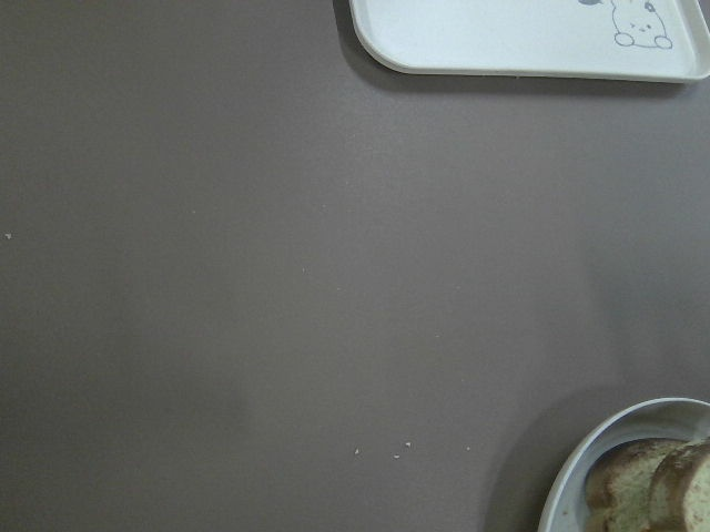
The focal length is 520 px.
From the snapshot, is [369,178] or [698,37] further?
[698,37]

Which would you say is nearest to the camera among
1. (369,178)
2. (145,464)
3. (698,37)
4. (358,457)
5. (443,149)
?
(145,464)

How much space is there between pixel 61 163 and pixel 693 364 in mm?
397

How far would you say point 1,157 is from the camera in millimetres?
249

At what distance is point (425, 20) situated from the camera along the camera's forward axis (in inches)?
13.65

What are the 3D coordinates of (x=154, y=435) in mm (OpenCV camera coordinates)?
(-93, 77, 238)

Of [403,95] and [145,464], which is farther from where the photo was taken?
[403,95]

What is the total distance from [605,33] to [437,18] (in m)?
0.144

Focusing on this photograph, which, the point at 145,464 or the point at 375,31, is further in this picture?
the point at 375,31

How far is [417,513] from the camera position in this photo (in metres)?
0.263

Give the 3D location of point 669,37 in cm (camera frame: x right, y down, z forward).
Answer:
(25.6, -19.0, 41.9)

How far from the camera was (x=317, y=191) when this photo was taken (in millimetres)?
294

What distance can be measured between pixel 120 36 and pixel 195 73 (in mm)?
44

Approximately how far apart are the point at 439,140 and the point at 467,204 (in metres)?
0.045

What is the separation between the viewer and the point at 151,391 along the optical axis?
0.242 metres

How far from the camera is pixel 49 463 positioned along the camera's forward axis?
0.223 m

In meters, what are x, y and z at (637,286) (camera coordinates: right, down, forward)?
(0.188, 0.012, 0.344)

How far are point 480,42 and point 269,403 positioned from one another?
27.7cm

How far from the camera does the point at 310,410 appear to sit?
0.856 feet

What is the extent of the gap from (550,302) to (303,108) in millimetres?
192

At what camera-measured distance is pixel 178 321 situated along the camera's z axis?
253 mm

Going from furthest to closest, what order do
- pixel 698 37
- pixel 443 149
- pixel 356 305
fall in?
pixel 698 37 → pixel 443 149 → pixel 356 305

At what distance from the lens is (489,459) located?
282mm
